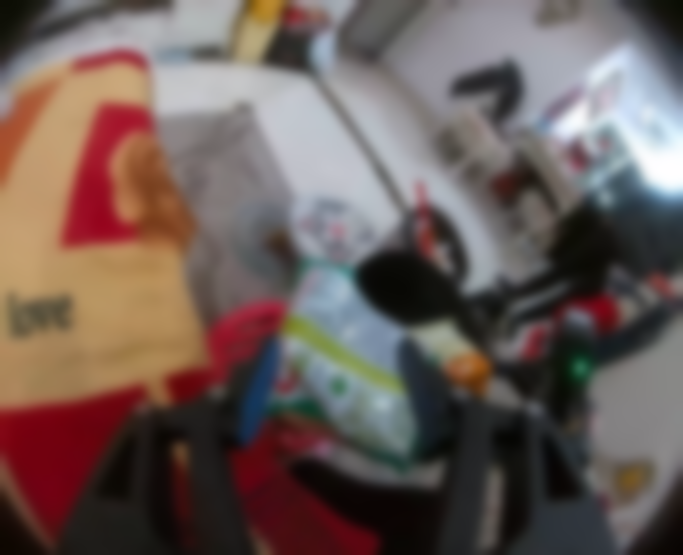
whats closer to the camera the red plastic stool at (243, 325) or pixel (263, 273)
red plastic stool at (243, 325)
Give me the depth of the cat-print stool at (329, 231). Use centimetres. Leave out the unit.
63.4
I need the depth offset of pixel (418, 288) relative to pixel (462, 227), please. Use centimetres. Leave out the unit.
-118.5
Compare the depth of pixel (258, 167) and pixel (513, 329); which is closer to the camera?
pixel (258, 167)
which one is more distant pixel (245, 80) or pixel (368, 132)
pixel (368, 132)
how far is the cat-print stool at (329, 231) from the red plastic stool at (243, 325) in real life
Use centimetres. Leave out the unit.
33.0
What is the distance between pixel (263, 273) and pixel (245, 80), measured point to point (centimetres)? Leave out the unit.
110.6
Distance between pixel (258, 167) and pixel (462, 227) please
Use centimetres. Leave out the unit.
122.7
